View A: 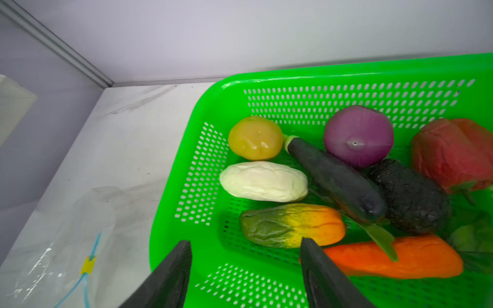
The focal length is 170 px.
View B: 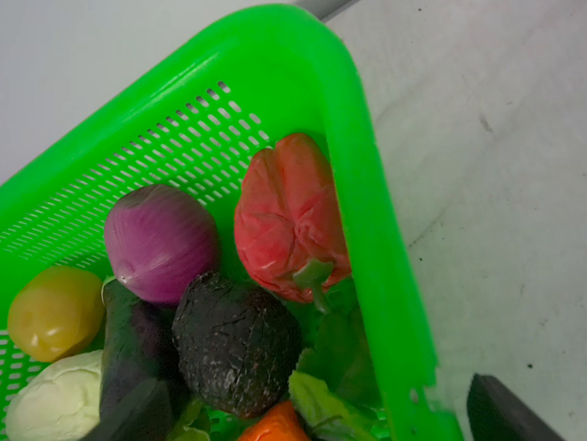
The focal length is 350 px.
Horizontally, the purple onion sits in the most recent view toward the left.
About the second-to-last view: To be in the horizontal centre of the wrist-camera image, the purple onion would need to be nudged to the left.
